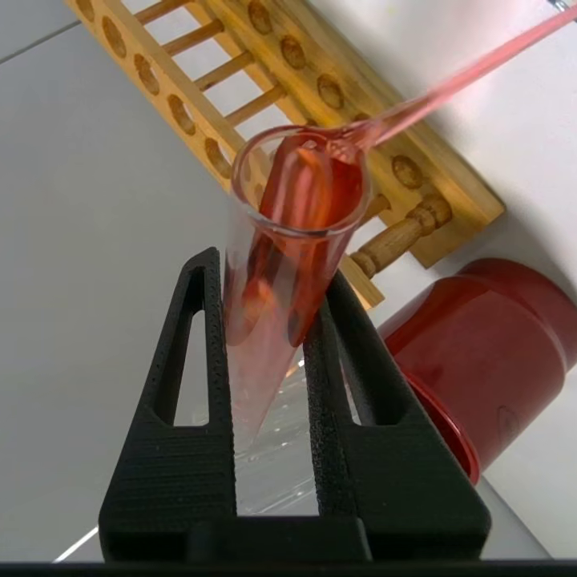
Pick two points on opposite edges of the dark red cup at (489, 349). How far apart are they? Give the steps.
True size: about 7.3 cm
Opposite edges: (437, 281), (539, 413)
Size in the image = sqrt((539 - 437)^2 + (413 - 281)^2) = 167 px
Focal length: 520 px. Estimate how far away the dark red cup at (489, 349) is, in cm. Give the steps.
Depth = focal length * true size / size in the image = 520 * 7.3 / 167 = 22.7 cm
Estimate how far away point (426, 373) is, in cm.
21.8
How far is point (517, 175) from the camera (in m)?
0.22
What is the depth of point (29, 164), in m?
0.46
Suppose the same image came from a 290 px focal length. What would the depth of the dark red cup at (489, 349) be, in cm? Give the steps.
Depth = focal length * true size / size in the image = 290 * 7.3 / 167 = 12.7 cm
